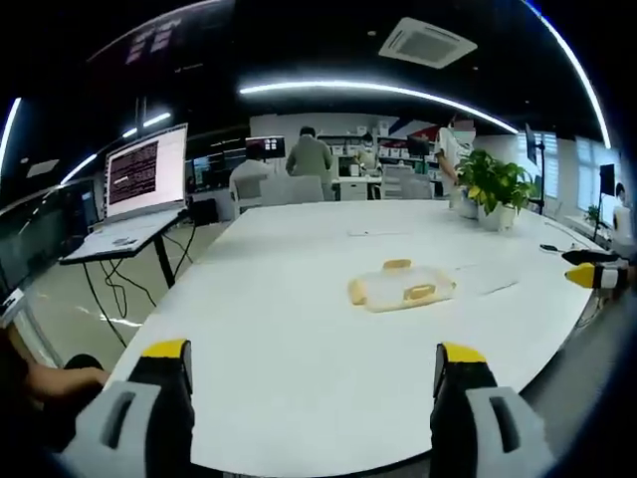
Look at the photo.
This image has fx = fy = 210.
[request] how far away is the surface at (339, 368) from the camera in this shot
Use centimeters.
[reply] 21.3 cm
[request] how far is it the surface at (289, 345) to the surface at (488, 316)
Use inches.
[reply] 12.5 in
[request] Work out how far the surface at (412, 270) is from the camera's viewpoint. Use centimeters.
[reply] 38.1 cm
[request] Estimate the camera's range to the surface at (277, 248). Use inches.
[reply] 22.8 in
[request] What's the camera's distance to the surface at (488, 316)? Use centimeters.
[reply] 24.5 cm
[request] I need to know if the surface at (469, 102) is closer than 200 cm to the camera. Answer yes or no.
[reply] No
